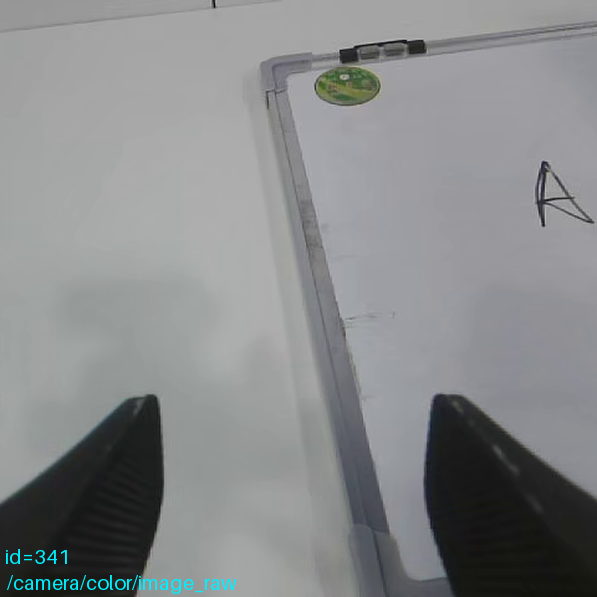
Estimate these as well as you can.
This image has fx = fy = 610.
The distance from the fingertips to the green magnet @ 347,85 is 17.7 in.
